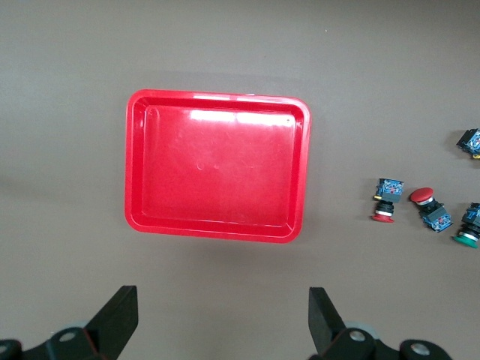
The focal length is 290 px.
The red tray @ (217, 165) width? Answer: It measures about 13 inches.
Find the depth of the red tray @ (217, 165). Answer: Around 22 inches.
